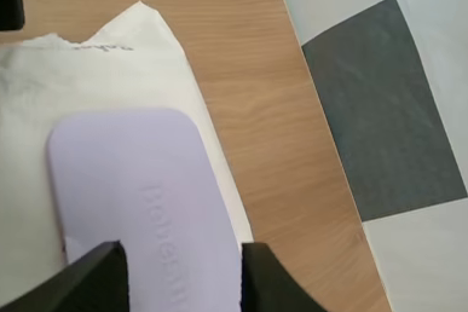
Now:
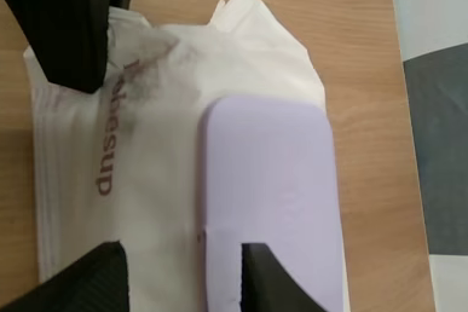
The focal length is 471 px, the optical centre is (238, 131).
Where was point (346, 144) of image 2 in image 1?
[256, 133]
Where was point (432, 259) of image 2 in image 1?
[365, 225]
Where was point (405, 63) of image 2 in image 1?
[303, 47]
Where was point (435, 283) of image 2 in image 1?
[373, 248]
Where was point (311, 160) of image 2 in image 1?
[189, 147]
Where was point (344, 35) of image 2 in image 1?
[235, 31]
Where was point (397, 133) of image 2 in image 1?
[307, 114]
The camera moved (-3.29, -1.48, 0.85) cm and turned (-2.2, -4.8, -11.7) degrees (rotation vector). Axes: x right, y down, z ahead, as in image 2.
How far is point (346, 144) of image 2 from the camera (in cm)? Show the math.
Match in image 1: (256, 133)
Lens distortion: small
Without the rotation = (256, 133) rotated by (2.2, 4.8, 11.7) degrees = (297, 123)
Disparity in x = 297 − 346 = -49 px
Pixels from centre = 297 − 238 = 59 px
Depth = (focal length × move right − pixels from centre × move ahead) / disparity = (471 × (-3.29) − 59 × 0.85) / (-49) = (-1549.59 − 50.15) / (-49) = -1599.74 / (-49) = 32.6 cm
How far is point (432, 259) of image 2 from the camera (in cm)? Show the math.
Match in image 1: (365, 225)
Lens distortion: small
Without the rotation = (365, 225) rotated by (2.2, 4.8, 11.7) degrees = (386, 237)
Disparity in x = 386 − 432 = -46 px
Pixels from centre = 386 − 238 = 148 px
Depth = (focal length × move right − pixels from centre × move ahead) / disparity = (471 × (-3.29) − 148 × 0.85) / (-46) = (-1549.59 − 125.8) / (-46) = -1675.39 / (-46) = 36.4 cm
